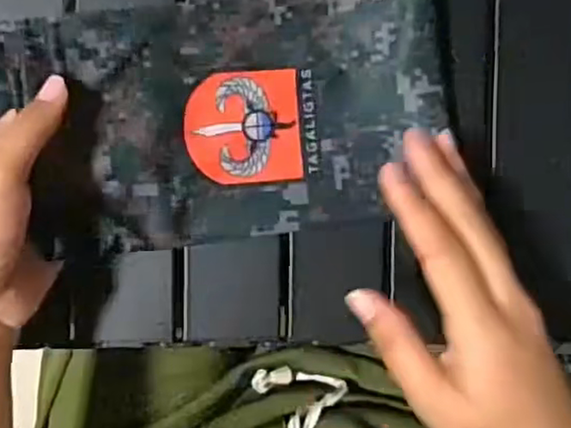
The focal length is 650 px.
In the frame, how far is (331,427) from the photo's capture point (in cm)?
42.3

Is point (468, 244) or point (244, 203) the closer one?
point (468, 244)

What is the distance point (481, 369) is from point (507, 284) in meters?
0.037

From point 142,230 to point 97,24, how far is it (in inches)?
4.23

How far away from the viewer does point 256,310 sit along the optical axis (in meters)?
0.364

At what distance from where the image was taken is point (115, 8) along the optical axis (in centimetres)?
33.9

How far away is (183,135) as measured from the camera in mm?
340

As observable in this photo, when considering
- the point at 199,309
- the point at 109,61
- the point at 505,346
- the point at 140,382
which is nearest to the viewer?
the point at 505,346

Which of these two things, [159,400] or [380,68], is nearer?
[380,68]

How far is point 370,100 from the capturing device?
0.352m

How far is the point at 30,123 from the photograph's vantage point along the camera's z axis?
11.37 inches

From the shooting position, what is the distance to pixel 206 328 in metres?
0.361

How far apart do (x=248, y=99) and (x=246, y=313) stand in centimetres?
11.8

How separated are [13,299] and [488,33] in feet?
0.945

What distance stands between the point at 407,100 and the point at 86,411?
275mm

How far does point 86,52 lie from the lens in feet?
1.050

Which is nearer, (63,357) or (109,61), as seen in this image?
(109,61)

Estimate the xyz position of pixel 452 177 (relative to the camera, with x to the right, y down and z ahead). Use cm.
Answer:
(7.4, -1.6, 29.1)

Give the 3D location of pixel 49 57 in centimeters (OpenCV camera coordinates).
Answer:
(-11.4, -7.6, 31.2)

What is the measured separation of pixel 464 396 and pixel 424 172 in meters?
0.096

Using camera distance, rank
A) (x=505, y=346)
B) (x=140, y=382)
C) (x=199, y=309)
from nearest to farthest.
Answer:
1. (x=505, y=346)
2. (x=199, y=309)
3. (x=140, y=382)

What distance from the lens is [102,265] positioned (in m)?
0.345

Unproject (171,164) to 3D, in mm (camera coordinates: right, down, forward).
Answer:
(-60, -26, 339)
